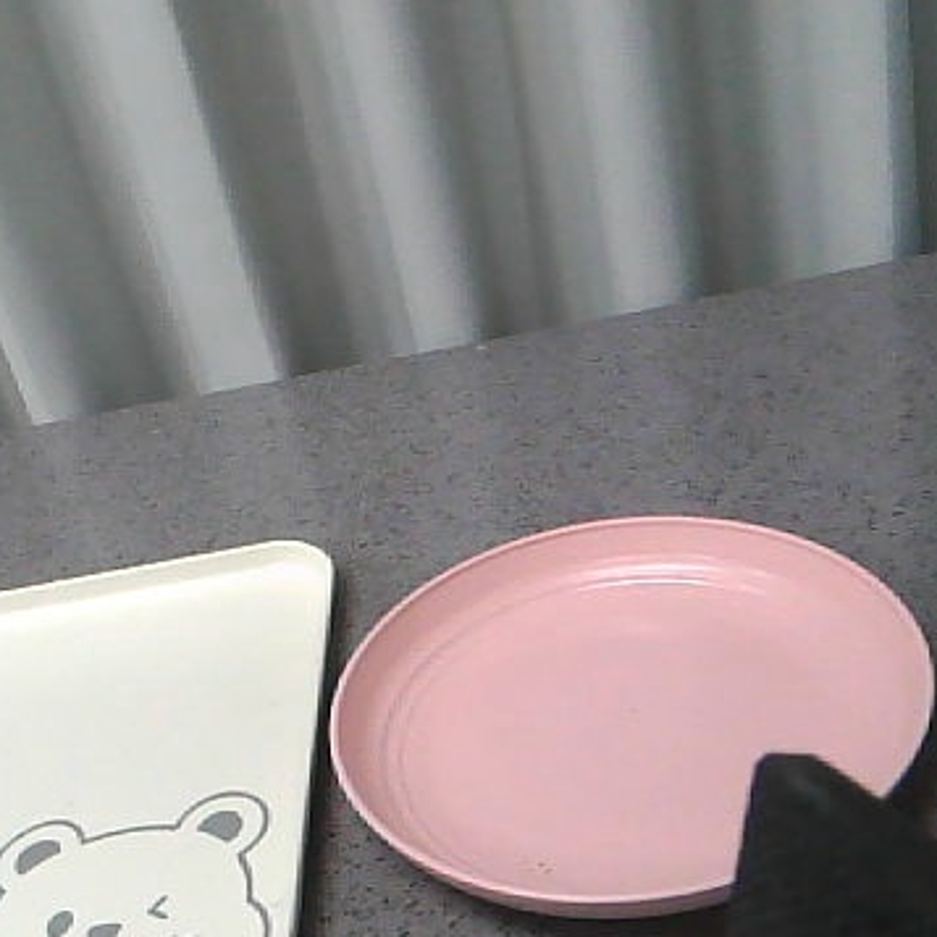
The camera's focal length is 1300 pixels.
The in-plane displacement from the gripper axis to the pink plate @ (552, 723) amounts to 75 mm right and 160 mm down.
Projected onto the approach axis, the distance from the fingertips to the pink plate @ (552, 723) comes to 298 mm.
